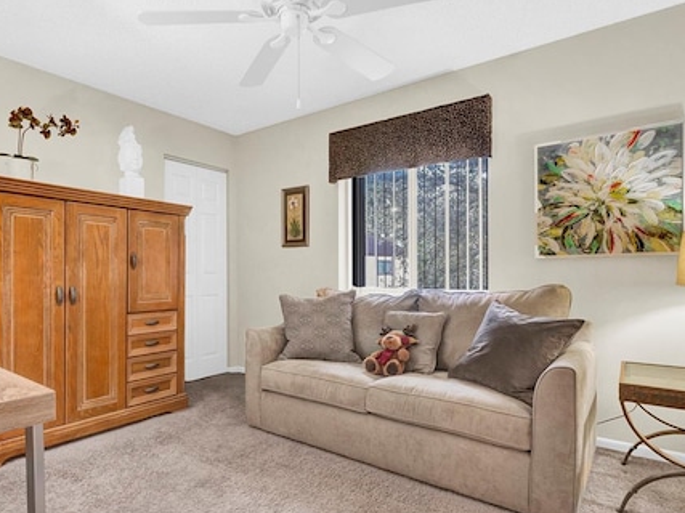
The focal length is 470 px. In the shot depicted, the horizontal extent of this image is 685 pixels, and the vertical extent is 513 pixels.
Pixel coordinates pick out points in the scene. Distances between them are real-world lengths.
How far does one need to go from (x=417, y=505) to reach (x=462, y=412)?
455 millimetres

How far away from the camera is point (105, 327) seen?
284cm

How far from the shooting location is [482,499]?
211 centimetres

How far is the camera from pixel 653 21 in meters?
2.87

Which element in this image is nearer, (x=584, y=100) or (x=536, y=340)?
(x=536, y=340)

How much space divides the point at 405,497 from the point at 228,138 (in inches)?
148

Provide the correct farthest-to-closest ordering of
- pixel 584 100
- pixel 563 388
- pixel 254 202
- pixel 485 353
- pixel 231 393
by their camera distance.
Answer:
pixel 254 202, pixel 231 393, pixel 584 100, pixel 485 353, pixel 563 388

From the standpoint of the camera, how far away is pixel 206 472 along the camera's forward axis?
2.29m

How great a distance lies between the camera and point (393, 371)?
2.61 metres

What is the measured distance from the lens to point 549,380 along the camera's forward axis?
199cm

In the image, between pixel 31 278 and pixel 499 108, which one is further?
pixel 499 108

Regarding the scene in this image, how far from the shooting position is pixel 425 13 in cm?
275

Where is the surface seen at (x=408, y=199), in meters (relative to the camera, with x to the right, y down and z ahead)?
(0.50, -0.43, 3.78)

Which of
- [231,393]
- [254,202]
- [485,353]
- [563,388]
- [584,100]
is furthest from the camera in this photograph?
[254,202]

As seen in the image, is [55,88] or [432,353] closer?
[432,353]

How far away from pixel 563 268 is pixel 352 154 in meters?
1.81

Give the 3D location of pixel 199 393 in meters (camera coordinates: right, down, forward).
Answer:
(-1.20, 1.15, 3.78)

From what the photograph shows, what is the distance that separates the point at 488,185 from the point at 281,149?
1974mm

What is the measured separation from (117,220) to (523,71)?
111 inches

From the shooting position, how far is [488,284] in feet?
10.9

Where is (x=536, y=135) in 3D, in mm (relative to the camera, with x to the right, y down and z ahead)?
(1224, -764, 3192)

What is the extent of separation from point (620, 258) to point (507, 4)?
156cm

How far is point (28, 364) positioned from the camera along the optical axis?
2447mm
